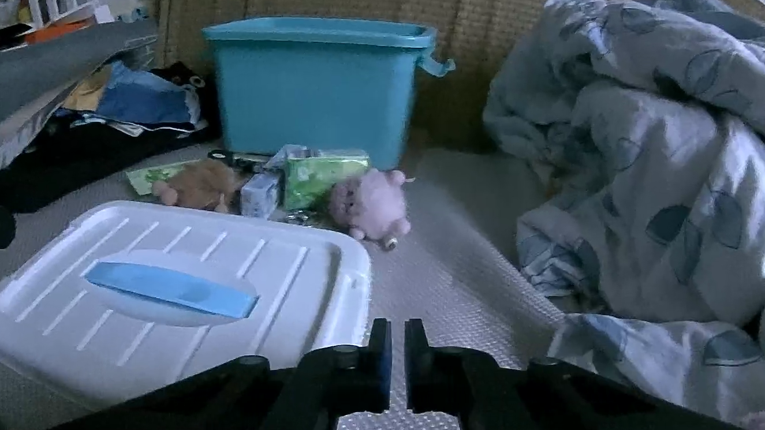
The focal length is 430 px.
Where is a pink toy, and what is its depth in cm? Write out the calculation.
Position in the image: (373, 204)
Endpoints: (329, 213), (405, 206)
Apparent span = sqrt((405 - 329)^2 + (213 - 206)^2) = 76 px
Physical span ≈ 6.2 cm
Depth = focal length * physical span / apparent span = 430 * 6.2 / 76 = 35.1 cm
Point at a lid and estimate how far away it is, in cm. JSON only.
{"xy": [176, 288], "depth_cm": 24.7}
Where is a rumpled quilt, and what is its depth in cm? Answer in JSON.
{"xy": [686, 178], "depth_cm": 24.2}
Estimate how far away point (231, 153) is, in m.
0.46
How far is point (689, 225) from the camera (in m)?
0.23
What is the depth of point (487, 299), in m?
0.29
